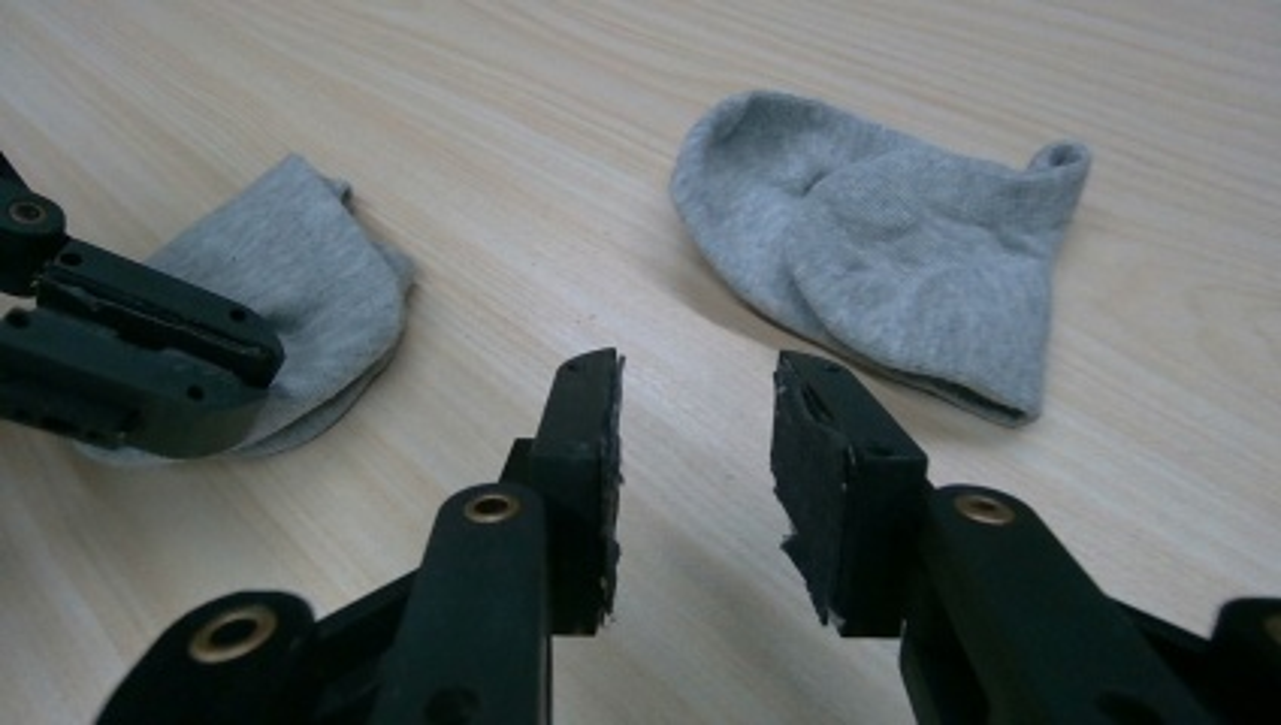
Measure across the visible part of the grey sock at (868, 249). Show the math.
Real span ≈ 8.8 cm
Edges: (681, 212), (1049, 285)
Span in pixels = √((1049 − 681)² + (285 − 212)²) = 375 px
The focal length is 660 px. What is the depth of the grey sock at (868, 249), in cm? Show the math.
Distance = focal length × real span ÷ span in pixels = 660 × 8.8 ÷ 375 = 15.5 cm
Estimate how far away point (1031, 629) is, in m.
0.052
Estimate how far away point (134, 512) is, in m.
0.148
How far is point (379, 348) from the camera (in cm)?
15.8
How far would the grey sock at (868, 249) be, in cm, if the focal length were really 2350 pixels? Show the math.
Distance = focal length × real span ÷ span in pixels = 2350 × 8.8 ÷ 375 = 55.1 cm
